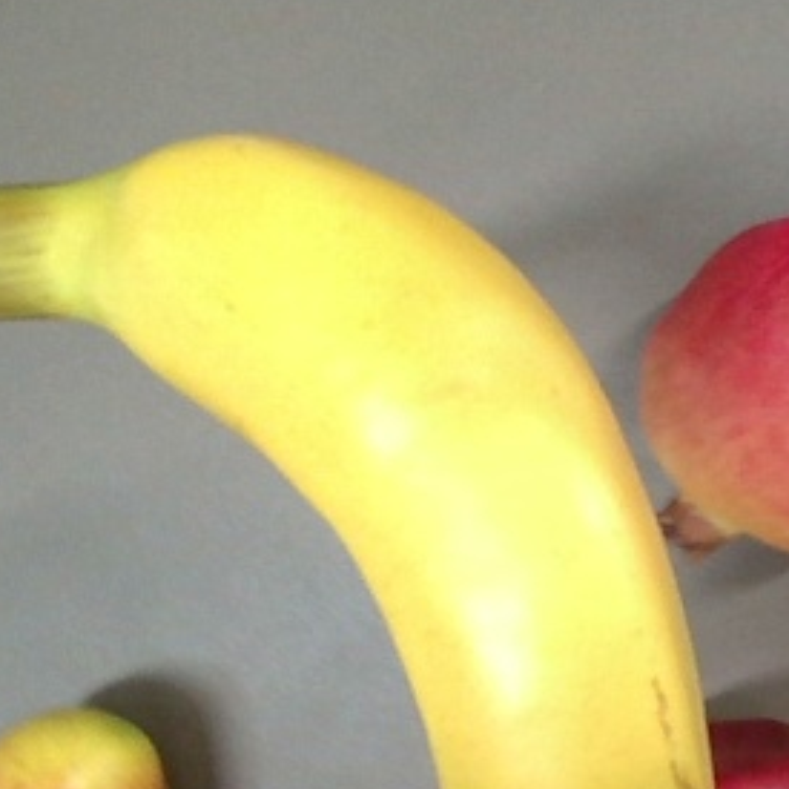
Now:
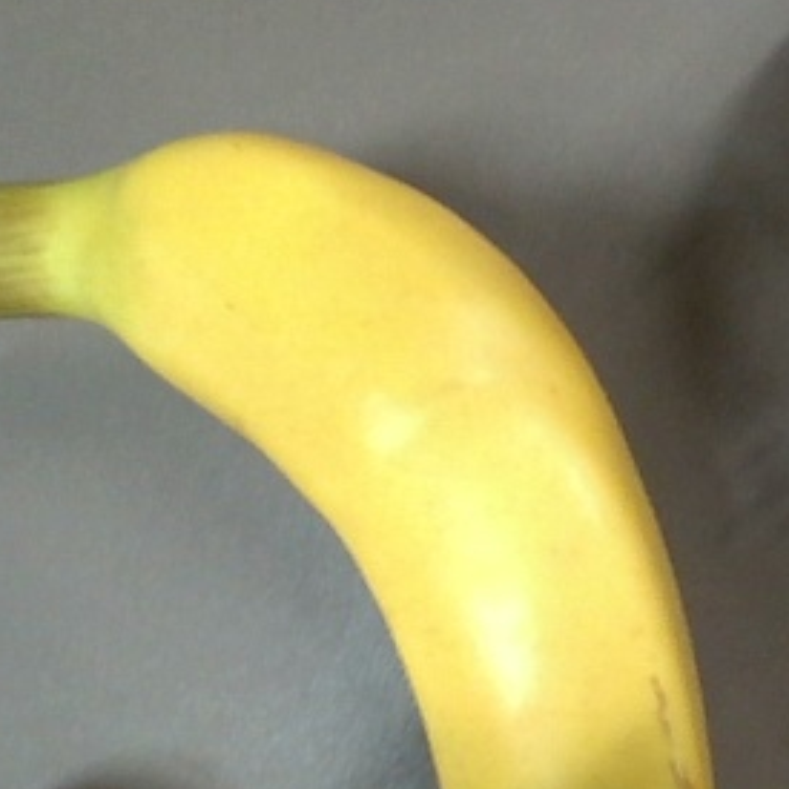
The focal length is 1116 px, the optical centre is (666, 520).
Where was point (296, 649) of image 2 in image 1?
[300, 615]
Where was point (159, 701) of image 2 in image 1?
[207, 631]
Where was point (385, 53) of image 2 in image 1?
hidden
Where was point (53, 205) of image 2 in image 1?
moved
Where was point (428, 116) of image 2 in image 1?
hidden
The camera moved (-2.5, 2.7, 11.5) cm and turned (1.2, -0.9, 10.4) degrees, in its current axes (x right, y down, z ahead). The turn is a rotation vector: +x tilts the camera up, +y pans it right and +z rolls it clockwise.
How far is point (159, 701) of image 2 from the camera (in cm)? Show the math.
Match in image 1: (207, 631)
Lens distortion: small
Corrected for the turn = (207, 631) rotated by (-1.2, 0.9, -10.4) degrees = (255, 733)
Disparity in x = 255 − 159 = 96 px
Pixels from centre = 255 − 666 = -411 px
Depth = (focal length × move right − pixels from centre × move ahead) / disparity = (1116 × (-2.5) − (-411) × 11.5) / 96 = (-2790 − (-4726.5)) / 96 = 1936.5 / 96 = 20.2 cm
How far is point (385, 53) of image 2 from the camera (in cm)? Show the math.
Match in image 1: hidden, so can't triangulate
Depth by eye ≈ 18.4 cm
